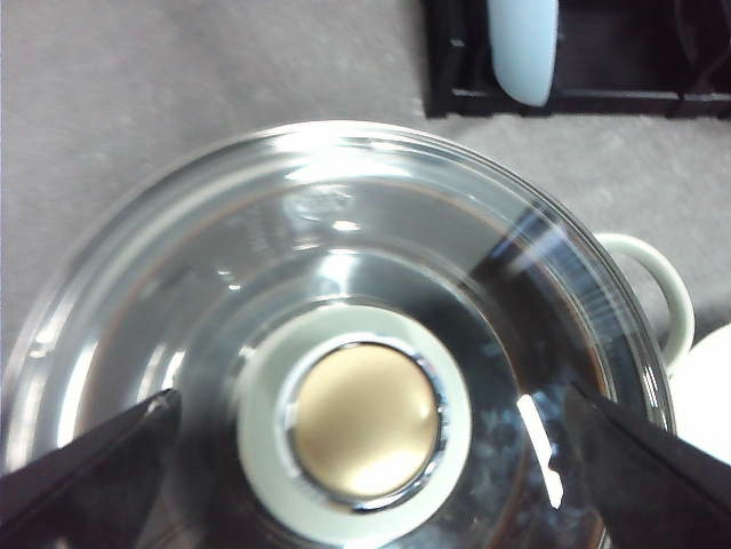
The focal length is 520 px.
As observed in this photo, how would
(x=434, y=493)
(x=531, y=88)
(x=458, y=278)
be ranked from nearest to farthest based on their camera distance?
(x=434, y=493)
(x=458, y=278)
(x=531, y=88)

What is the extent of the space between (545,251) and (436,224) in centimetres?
5.0

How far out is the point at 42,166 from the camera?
34.9cm

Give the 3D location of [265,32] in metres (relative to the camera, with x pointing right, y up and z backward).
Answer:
(-0.087, 0.182, -0.395)

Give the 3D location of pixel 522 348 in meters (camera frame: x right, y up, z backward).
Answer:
(0.073, -0.038, -0.267)

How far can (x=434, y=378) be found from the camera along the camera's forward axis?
5.73 inches

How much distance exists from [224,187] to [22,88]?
259 mm

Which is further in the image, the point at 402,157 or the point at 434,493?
the point at 402,157

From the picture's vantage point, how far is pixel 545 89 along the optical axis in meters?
0.302

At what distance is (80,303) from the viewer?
195mm

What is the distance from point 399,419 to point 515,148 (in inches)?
11.78

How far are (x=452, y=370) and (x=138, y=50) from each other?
13.75 inches

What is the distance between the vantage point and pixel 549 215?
22.3cm

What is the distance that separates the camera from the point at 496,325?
28.2 centimetres

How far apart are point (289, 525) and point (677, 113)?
40.8cm

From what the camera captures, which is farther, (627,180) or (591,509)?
(627,180)

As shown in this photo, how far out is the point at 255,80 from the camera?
382 mm

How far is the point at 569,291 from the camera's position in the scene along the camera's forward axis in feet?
0.746

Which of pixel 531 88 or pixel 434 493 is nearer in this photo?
pixel 434 493

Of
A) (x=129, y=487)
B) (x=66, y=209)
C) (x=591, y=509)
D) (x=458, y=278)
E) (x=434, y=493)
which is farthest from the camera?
(x=66, y=209)

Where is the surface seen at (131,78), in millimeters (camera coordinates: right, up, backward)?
(-178, 139, -373)

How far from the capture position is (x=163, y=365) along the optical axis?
23.8cm
